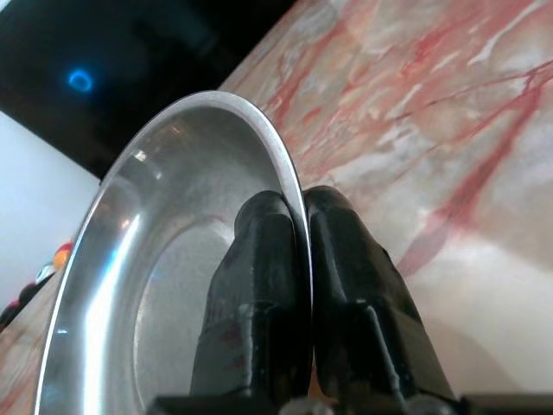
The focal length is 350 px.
What's the z-distance of the spot at pixel (169, 372) from the camera?
6in
What's the z-distance of the spot at pixel (145, 30) from the camera?
33in
What's the z-distance of the spot at pixel (442, 210) from the camera?
7in
What's the z-distance of the spot at pixel (436, 271) from the camera?
6in
What's the z-distance of the spot at pixel (317, 146) from the camera?
13in
What's the z-distance of the spot at pixel (434, 111) from the camera?
9in
